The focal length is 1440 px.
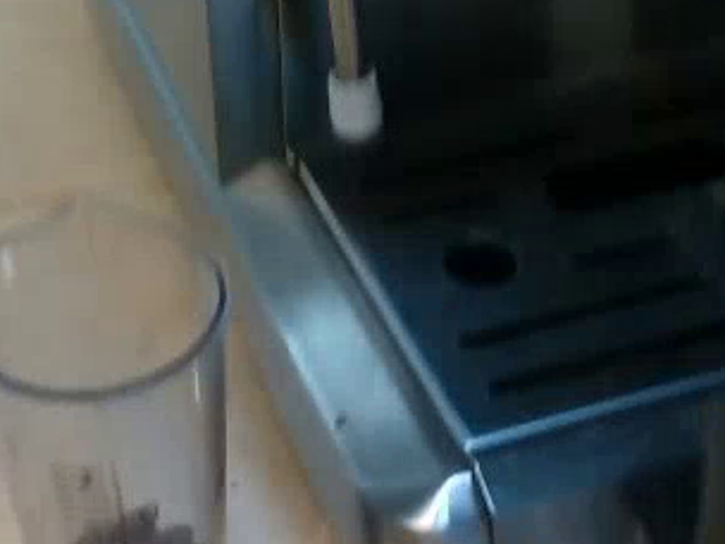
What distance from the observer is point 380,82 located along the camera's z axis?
15.20 inches

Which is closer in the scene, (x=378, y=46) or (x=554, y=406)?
(x=554, y=406)

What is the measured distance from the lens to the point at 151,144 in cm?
45.7

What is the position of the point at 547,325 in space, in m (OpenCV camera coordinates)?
(0.043, 0.012, 0.345)

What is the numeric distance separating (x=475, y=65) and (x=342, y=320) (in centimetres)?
9.0

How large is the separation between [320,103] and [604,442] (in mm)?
118

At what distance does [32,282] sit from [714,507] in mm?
194

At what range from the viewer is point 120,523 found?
0.283 m

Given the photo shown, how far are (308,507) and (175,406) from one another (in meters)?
0.118

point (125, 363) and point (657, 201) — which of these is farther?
point (657, 201)

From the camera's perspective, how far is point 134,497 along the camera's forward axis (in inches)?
10.95

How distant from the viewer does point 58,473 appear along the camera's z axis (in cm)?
27.0

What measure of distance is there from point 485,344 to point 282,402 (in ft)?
0.188

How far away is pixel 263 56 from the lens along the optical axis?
37.0 cm

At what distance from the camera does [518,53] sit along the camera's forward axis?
1.308 feet

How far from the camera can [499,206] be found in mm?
378

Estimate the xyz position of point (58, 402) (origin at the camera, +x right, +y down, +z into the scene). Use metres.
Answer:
(-0.053, 0.023, 0.252)

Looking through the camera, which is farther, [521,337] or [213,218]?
[213,218]

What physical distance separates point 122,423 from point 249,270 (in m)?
0.114

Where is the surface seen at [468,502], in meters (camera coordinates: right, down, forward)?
(0.022, 0.048, 0.310)

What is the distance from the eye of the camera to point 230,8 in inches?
14.13
